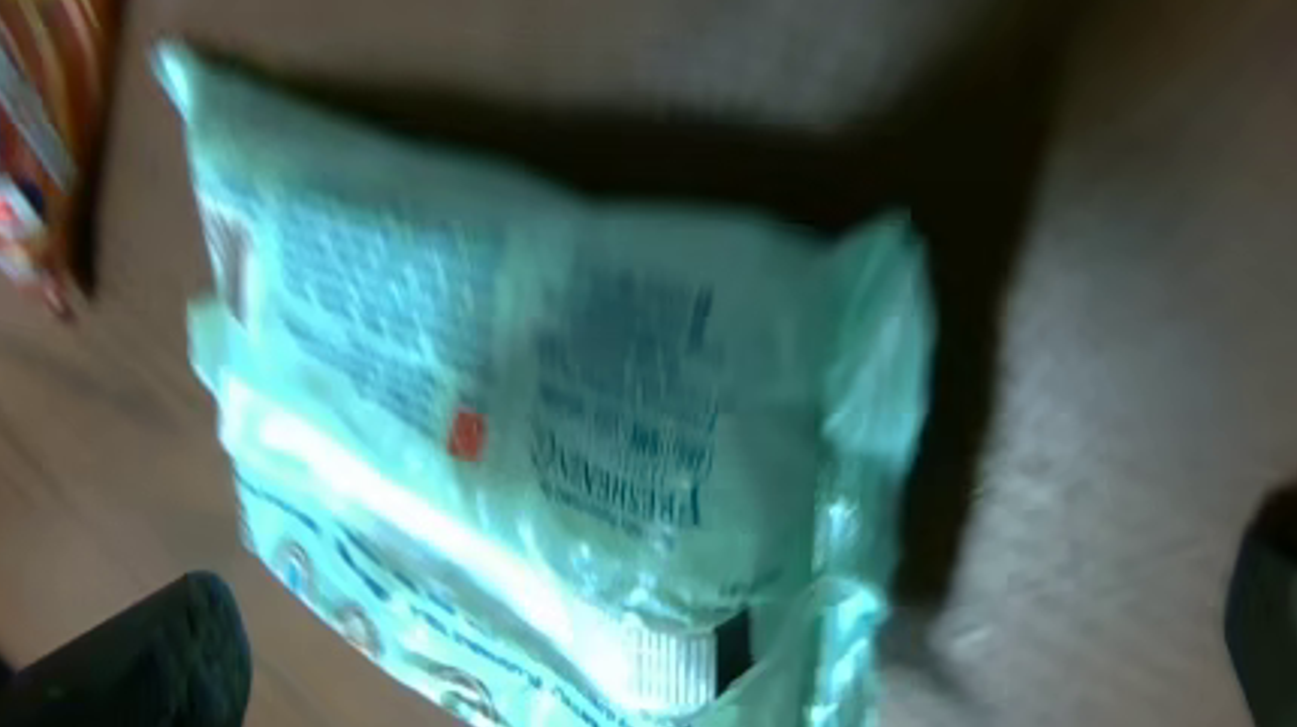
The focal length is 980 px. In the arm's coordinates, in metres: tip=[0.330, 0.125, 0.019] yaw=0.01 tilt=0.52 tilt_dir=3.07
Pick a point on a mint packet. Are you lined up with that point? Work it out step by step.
Mint packet: at (574, 399)
Spot straight below the gripper: (712, 629)
Gap right in the image ≈ -0.019 m
Gap up in the image ≈ 0.018 m
Image right, in the arm's axes = (cos(yaw), sin(yaw)) = (cos(0.01), sin(0.01)) = (1.000, 0.010)
Image up, in the arm's axes = (-sin(yaw), cos(yaw)) = (-0.010, 1.000)
Move = gap right * image right + gap up * image up = -0.019 * (1.000, 0.010) + 0.018 * (-0.010, 1.000) = (-0.019, 0.018) m
New position = tip + move = (0.330, 0.125) + (-0.019, 0.018) = (0.311, 0.143) m
Length of the move = sqrt((-0.019)^2 + 0.018^2) = 0.026 m
Lined up (within 0.02 m)? 0.026 >= 0.02, so no
